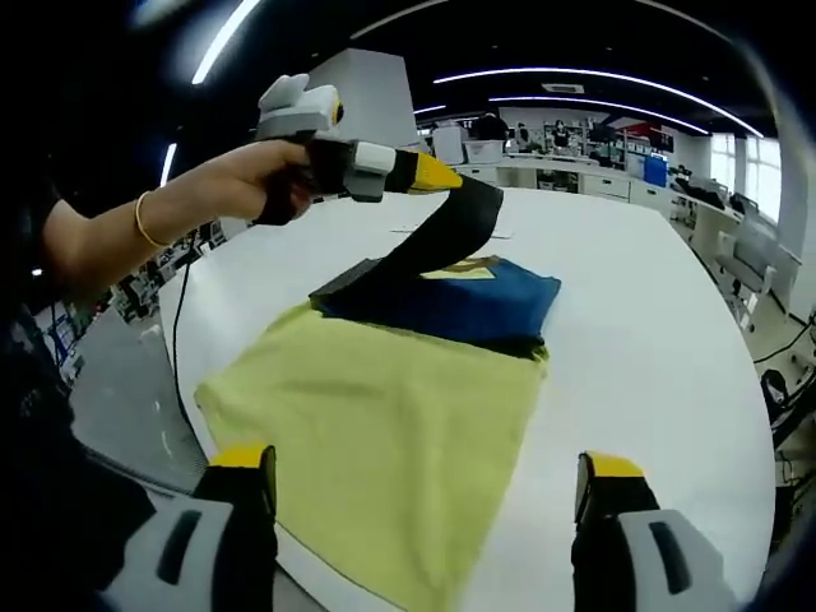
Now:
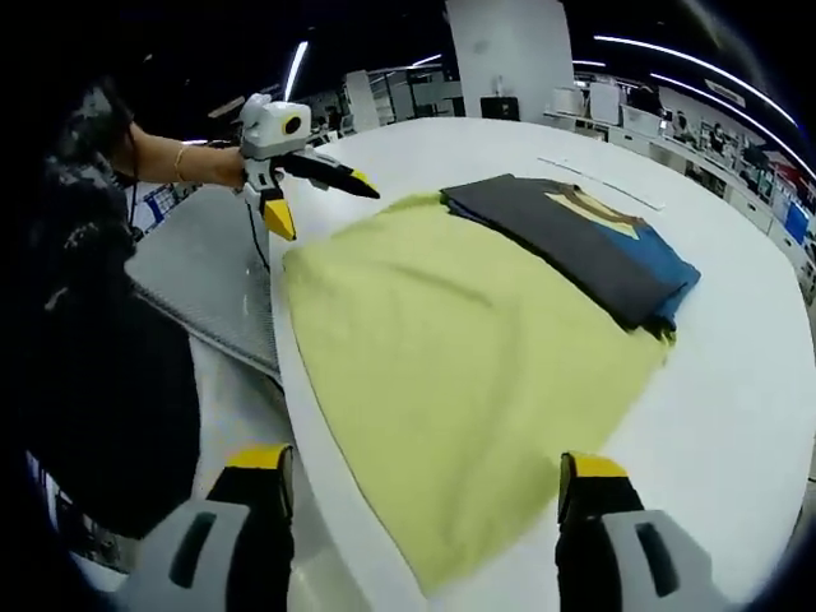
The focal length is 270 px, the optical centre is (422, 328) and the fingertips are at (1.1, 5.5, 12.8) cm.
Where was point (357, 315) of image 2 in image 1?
[275, 434]
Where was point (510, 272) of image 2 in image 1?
[386, 358]
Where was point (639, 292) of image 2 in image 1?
[504, 326]
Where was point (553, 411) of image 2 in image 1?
[461, 456]
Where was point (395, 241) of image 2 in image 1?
[285, 358]
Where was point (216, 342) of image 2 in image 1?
[163, 488]
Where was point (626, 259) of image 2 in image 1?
[486, 302]
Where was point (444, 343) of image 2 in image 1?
[352, 437]
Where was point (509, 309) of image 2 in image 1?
[396, 389]
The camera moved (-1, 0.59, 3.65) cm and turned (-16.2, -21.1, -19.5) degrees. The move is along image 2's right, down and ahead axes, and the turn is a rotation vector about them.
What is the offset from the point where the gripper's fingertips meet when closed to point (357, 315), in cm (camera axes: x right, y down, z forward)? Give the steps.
In image 1: (275, 434)
Lens distortion: too large to triangulate
Depth ~ 22.2 cm
Right of the camera = (x - centre x) * depth / focal length = (357 - 422) * 22.2 / 270 = -5.3 cm
Down from the camera = (y - centre y) * depth / focal length = (315 - 328) * 22.2 / 270 = -1.1 cm
Offset = (right, down, depth) - fingertips = (-5.3, -1.1, 22.2) - (1.1, 5.5, 12.8) = (-6.4, -6.6, 9.4) cm
Between the fingers? no
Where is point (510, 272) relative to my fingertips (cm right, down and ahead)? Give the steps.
In image 1: (386, 358)
Lens distortion: too large to triangulate
Depth ~ 22.6 cm
Right of the camera ~ 7.8 cm
Down from the camera ~ -5.0 cm
Offset = (right, down, depth) - fingertips = (7.8, -5.0, 22.6) - (1.1, 5.5, 12.8) = (6.7, -10.5, 9.8) cm
Between the fingers? no
